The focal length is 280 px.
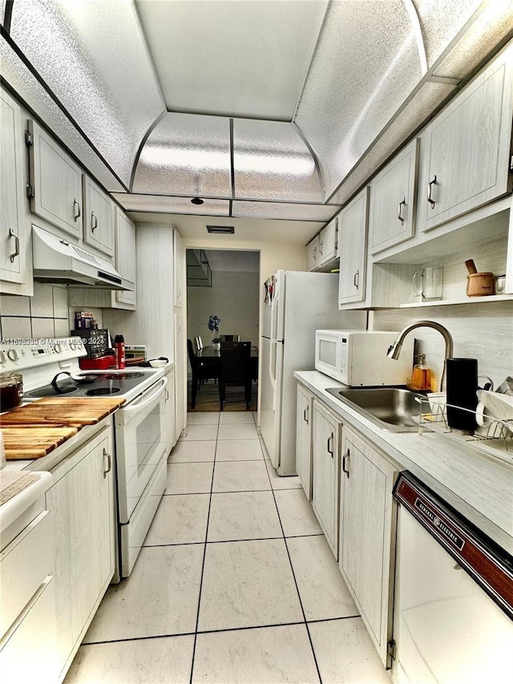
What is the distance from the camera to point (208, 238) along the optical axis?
312 centimetres

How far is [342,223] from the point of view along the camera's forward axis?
219 cm

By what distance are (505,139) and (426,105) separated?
479 millimetres

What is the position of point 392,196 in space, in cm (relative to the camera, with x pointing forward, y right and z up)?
(153, 73, 79)

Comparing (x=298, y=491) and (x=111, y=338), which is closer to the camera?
(x=298, y=491)

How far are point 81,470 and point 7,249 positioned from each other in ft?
3.03

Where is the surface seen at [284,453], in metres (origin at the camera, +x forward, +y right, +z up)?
(2.40, 0.24, -0.94)

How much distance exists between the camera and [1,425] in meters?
1.02

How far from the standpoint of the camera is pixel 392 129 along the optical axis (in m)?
1.36

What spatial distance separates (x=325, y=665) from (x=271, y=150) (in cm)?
260

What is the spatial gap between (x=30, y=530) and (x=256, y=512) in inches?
59.9

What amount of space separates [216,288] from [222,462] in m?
4.71

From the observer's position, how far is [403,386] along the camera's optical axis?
69.1 inches

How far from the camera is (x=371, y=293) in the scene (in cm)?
179

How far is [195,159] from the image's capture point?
1.87m

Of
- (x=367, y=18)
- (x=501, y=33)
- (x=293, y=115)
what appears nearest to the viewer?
(x=501, y=33)

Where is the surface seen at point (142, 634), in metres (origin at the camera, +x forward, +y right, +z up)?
(1.17, -0.47, -1.20)

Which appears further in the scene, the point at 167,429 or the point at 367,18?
the point at 167,429

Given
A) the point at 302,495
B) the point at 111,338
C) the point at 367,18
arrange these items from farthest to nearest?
1. the point at 111,338
2. the point at 302,495
3. the point at 367,18

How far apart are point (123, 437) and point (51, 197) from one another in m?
1.23

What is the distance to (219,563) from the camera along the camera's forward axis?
1516 mm

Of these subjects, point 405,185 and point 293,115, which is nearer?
point 405,185

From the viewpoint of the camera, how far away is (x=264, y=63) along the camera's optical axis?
1.39 meters
